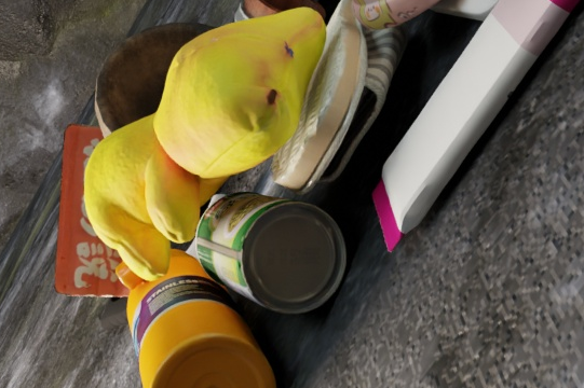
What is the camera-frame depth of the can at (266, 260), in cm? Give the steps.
Edges: (204, 211), (339, 285)
Actual span parallel to the image plane ≈ 9.8 cm
Apparent span = sqrt((339 - 204)^2 + (285 - 211)^2) = 154 px
Focal length ≈ 990 px
Distance = focal length * actual span / apparent span = 990 * 9.8 / 154 = 63.0 cm
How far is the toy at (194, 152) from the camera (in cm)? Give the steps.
Edges: (316, 11), (102, 241)
Actual span parallel to the image plane ≈ 20.2 cm
Apparent span = sqrt((316 - 102)^2 + (241 - 11)^2) = 314 px
Distance = focal length * actual span / apparent span = 990 * 20.2 / 314 = 63.7 cm
